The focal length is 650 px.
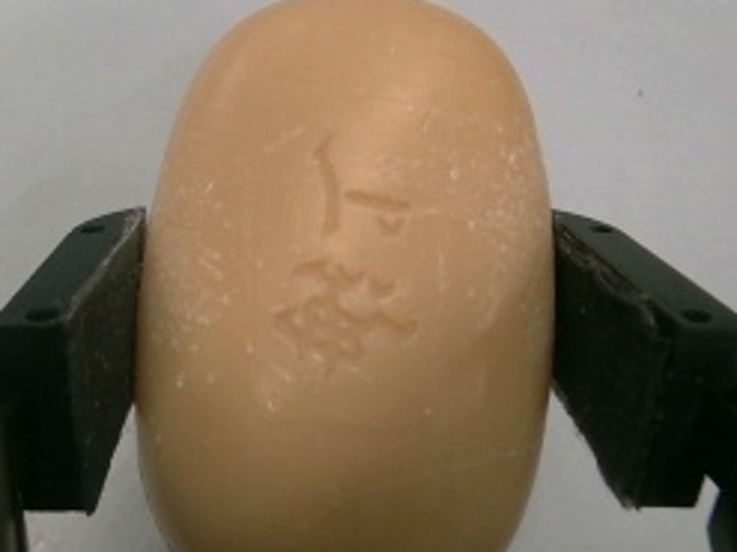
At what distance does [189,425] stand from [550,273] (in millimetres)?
55

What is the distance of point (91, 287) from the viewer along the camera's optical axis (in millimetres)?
77

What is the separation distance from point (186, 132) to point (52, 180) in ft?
0.27

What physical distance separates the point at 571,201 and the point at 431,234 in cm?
10.4

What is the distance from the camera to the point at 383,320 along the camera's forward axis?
79 mm

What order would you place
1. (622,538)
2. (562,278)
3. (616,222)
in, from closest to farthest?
(562,278), (622,538), (616,222)

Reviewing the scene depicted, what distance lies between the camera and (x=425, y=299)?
8.1 cm

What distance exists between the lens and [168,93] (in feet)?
0.55

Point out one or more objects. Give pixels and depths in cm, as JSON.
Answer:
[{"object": "tan soap bar", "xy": [344, 311], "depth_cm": 7.9}]

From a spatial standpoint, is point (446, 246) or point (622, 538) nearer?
point (446, 246)

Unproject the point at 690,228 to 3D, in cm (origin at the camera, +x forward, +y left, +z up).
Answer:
(17.9, -8.4, 1.3)

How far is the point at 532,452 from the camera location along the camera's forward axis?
3.57 inches

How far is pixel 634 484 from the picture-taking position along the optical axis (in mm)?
83

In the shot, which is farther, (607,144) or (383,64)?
(607,144)

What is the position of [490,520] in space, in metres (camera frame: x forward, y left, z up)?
(0.086, -0.016, -0.032)

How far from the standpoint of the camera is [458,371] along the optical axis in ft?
0.27

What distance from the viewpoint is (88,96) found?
16.3 centimetres
